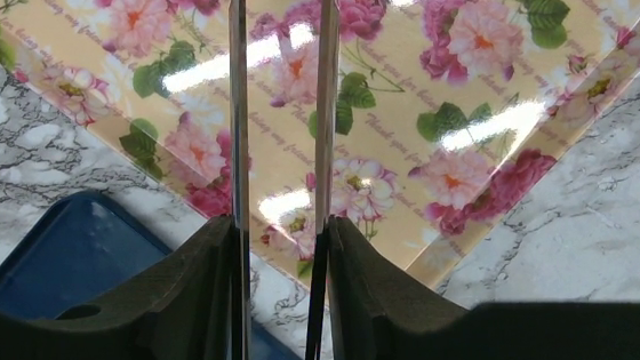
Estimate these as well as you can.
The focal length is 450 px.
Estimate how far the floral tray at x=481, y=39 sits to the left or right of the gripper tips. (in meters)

right 0.087 m

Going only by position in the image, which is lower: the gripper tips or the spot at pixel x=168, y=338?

the spot at pixel x=168, y=338

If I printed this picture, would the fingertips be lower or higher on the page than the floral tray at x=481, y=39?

lower

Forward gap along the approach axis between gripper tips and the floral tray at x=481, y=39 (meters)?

roughly 0.091 m

